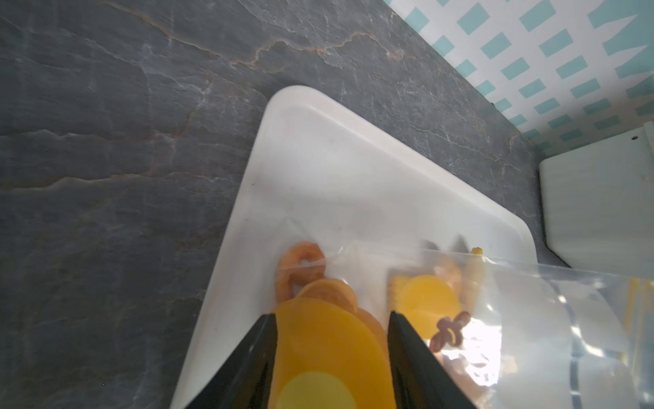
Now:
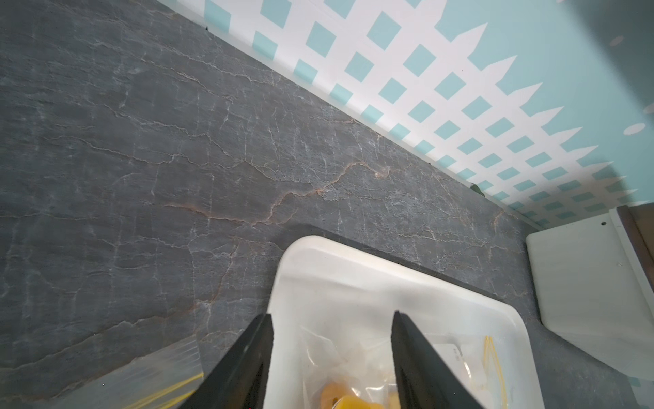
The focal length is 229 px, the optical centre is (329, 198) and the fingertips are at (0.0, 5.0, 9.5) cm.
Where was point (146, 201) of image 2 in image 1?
out of view
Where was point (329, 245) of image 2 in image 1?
[328, 105]
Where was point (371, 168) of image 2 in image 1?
[382, 45]
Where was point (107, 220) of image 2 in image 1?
out of view
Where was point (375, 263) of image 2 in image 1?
[385, 144]
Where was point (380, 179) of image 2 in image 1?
[392, 61]
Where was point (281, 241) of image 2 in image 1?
[269, 92]
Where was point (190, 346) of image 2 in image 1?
[147, 182]
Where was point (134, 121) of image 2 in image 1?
out of view
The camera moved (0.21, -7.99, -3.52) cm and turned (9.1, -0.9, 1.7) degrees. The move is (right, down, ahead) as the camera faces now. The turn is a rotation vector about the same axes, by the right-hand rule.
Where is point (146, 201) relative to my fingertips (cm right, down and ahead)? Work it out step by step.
In image 1: out of view, so can't triangulate
Depth by eye: about 17.0 cm
Right of the camera = (x - centre x) * depth / focal length = (146 - 329) * 17.0 / 229 = -13.6 cm
Down from the camera = (y - centre y) * depth / focal length = (201 - 198) * 17.0 / 229 = 0.2 cm
Offset = (right, down, depth) - fingertips = (-13.6, 0.2, 17.0) - (0.0, 5.0, 9.5) = (-13.6, -4.8, 7.5) cm
Between the fingers? no
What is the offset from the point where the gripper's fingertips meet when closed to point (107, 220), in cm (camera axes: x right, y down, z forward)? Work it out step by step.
In image 1: out of view, so can't triangulate
Depth by eye: about 15.5 cm
Right of the camera = (x - centre x) * depth / focal length = (107 - 329) * 15.5 / 229 = -15.0 cm
Down from the camera = (y - centre y) * depth / focal length = (220 - 198) * 15.5 / 229 = 1.5 cm
Offset = (right, down, depth) - fingertips = (-15.0, 1.5, 15.5) - (0.0, 5.0, 9.5) = (-15.0, -3.5, 6.0) cm
Between the fingers? no
